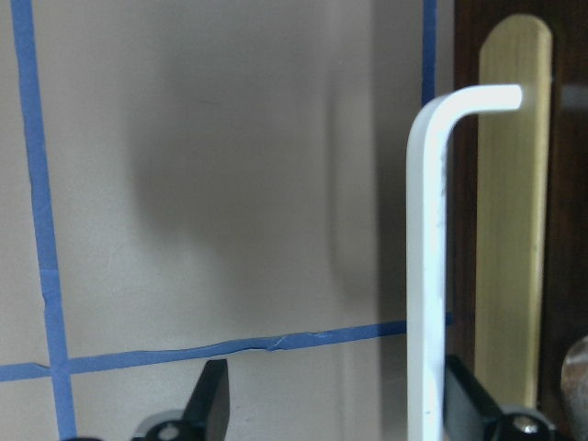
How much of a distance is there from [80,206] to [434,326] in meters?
0.21

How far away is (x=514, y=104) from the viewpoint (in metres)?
0.13

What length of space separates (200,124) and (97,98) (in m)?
0.06

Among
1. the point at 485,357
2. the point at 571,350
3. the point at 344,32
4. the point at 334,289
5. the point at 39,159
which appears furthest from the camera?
the point at 334,289

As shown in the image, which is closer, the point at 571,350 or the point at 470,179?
the point at 571,350

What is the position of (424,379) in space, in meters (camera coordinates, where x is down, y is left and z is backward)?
(0.049, -0.040, -0.134)

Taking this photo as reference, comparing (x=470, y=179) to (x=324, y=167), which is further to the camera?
(x=324, y=167)

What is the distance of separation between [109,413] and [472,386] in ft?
0.76

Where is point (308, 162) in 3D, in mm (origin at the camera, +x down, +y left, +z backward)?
(-39, -8, -274)

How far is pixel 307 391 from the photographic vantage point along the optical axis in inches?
11.67

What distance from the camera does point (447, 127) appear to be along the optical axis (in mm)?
124

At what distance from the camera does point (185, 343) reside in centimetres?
27.2

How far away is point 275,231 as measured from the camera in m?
0.28

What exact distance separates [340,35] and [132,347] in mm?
235

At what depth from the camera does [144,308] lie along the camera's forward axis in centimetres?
26.3

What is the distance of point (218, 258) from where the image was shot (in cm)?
26.9

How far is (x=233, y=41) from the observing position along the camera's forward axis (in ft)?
0.83

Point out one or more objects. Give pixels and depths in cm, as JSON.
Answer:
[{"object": "white drawer handle", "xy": [427, 276], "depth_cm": 12.3}]
